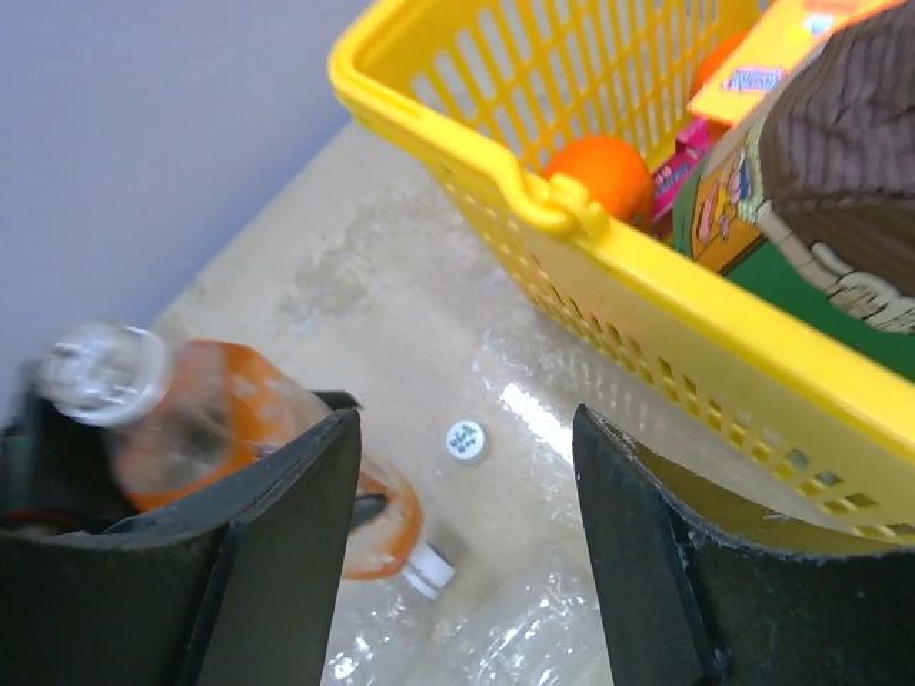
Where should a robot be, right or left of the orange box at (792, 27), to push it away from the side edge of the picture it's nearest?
right
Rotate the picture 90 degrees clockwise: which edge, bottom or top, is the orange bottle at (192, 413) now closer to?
top
